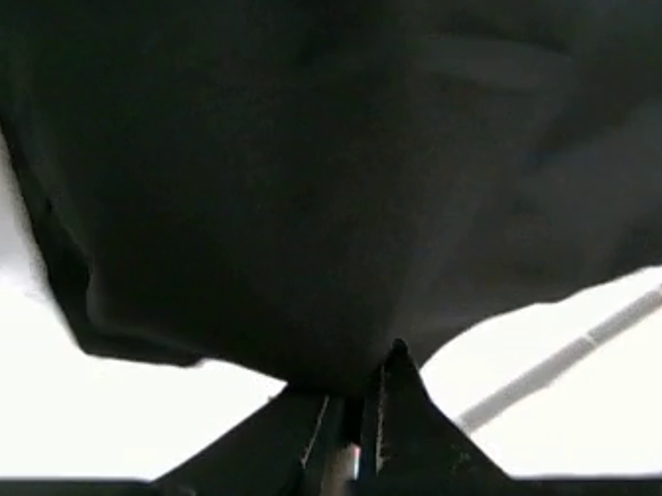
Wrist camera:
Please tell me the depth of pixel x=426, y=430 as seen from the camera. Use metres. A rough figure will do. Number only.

0.09

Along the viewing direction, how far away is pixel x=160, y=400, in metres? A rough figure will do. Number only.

0.24

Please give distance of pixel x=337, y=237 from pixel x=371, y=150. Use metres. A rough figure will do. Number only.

0.02

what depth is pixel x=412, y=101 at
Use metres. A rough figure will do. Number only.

0.19

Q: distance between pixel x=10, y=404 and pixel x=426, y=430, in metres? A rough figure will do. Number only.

0.15

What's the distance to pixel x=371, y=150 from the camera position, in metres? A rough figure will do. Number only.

0.18

